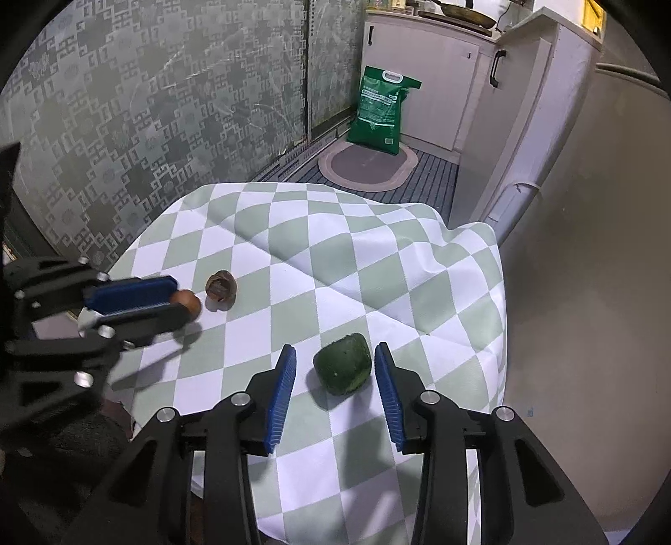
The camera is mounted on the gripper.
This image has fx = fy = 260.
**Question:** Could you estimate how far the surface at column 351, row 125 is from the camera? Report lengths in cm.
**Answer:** Depth: 111.5 cm.

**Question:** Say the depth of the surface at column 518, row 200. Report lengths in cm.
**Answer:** That's 34.4 cm.

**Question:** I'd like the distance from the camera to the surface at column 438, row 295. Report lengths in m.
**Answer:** Around 0.154 m.

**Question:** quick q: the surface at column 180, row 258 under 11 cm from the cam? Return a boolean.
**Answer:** false

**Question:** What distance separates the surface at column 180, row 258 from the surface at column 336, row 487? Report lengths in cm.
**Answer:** The distance is about 18.4 cm.

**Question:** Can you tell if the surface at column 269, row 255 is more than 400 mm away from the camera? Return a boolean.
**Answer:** false

